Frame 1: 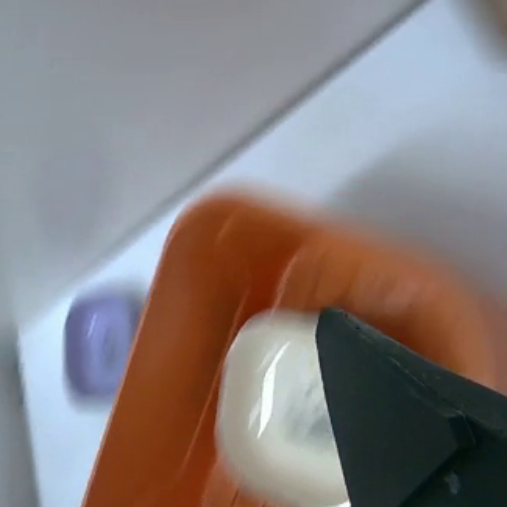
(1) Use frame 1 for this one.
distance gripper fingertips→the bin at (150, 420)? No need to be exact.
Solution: ~425mm
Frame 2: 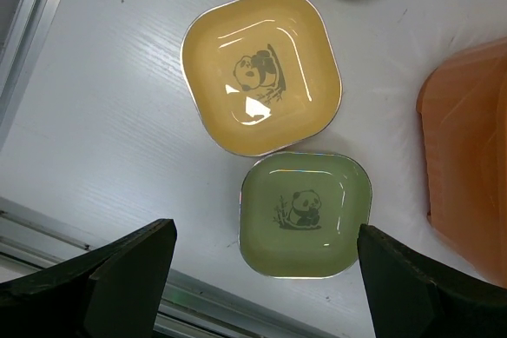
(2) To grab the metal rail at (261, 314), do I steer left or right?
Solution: left
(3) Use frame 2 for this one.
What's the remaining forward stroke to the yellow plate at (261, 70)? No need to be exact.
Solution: ~241mm
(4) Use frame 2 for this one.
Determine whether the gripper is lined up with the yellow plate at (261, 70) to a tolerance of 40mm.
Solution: no
